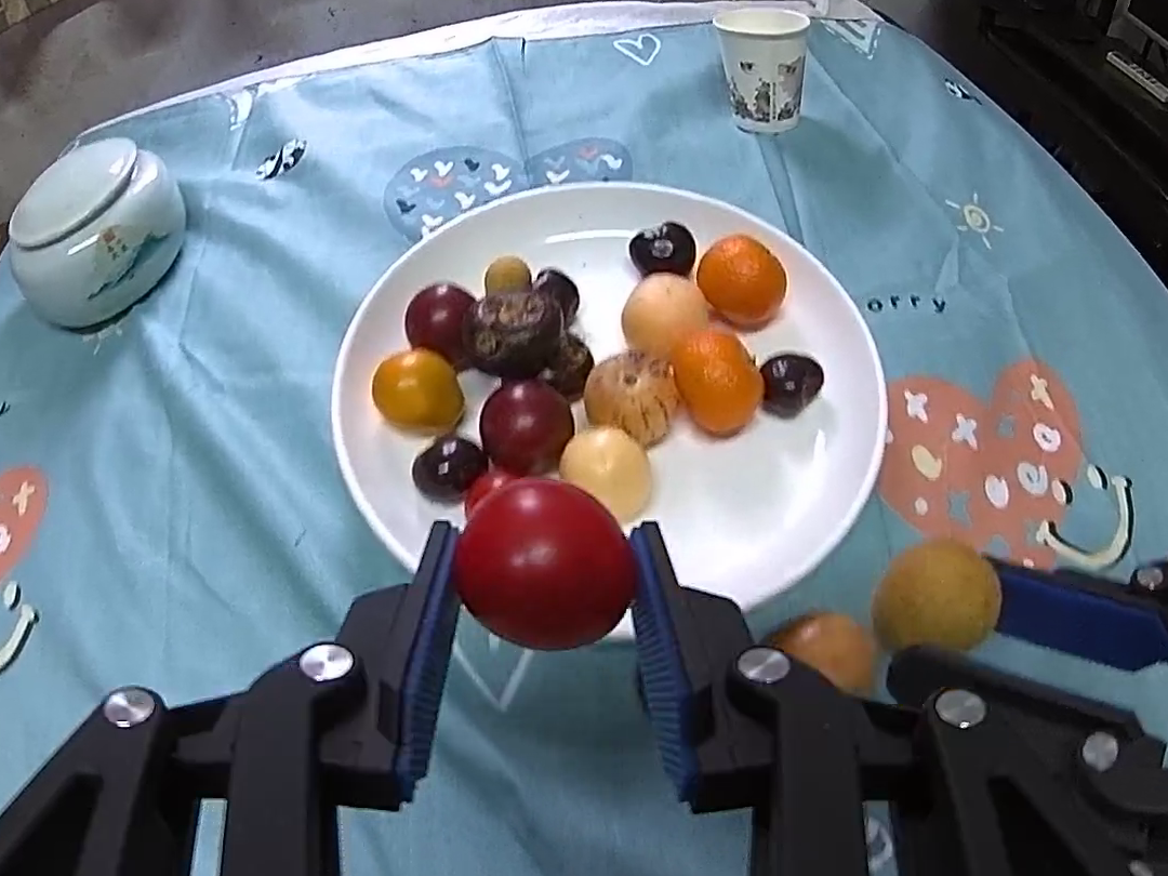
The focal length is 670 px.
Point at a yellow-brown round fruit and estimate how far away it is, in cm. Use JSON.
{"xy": [934, 593], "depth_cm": 10.8}
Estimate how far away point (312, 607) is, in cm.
26.0
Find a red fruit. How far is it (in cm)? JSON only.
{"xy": [544, 569], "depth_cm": 10.3}
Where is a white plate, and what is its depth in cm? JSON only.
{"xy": [748, 511], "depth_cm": 27.5}
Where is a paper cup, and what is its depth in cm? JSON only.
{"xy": [760, 37], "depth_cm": 39.6}
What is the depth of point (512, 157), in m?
0.450
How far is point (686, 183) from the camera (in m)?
0.424
